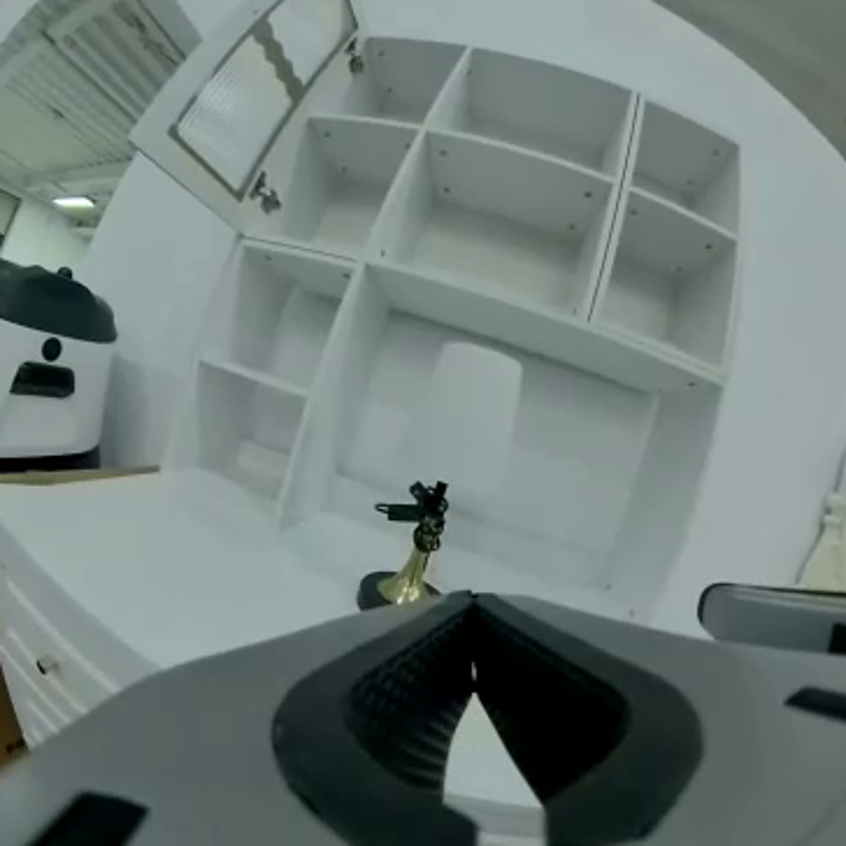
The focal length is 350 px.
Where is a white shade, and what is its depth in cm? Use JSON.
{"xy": [459, 435], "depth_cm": 42.6}
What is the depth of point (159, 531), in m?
0.408
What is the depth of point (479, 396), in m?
0.428
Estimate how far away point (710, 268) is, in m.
0.683
